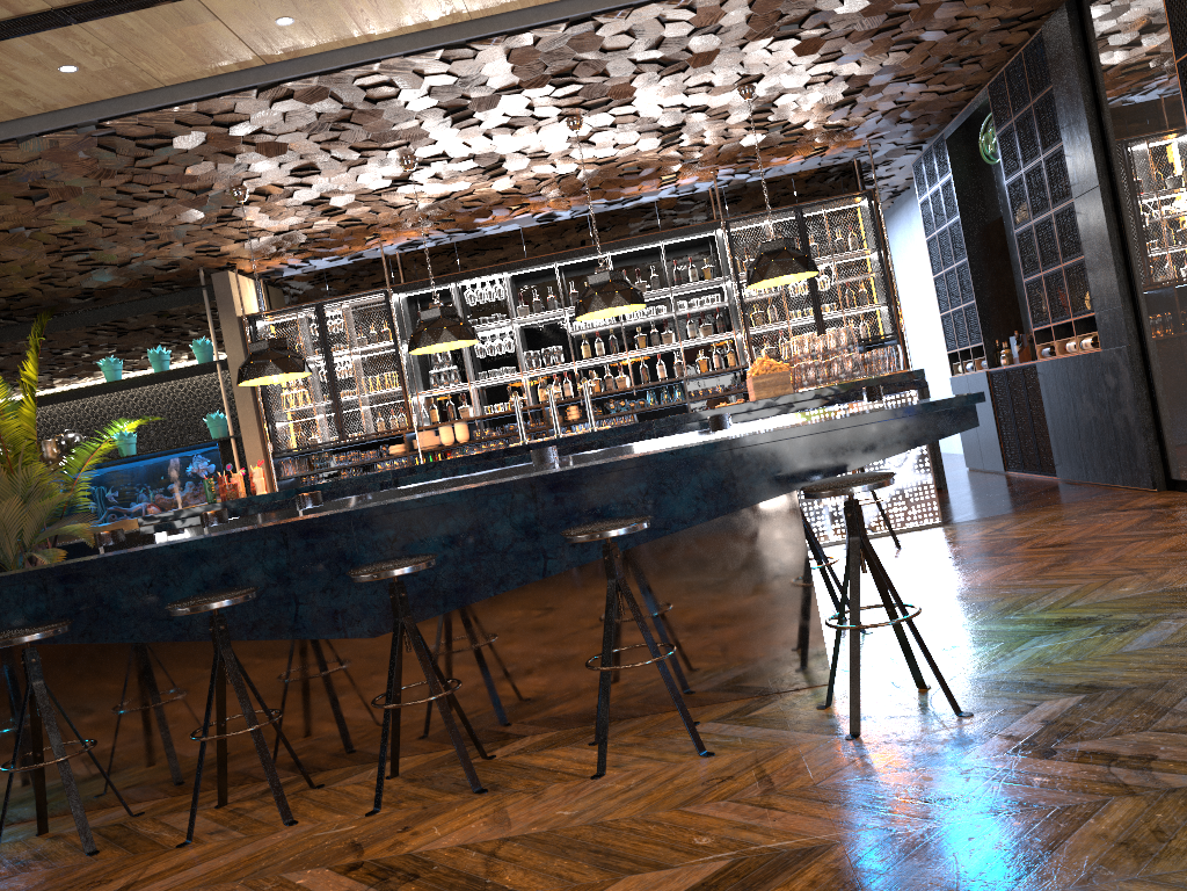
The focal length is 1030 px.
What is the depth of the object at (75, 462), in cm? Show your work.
Opposite edges: (48, 463), (97, 463)
Physical span: about 53.6 cm
Span in pixels = 97 - 48 = 49 px
Distance from the camera = focal length * physical span / span in pixels = 1030 * 53.6 / 49 = 1126.7 cm
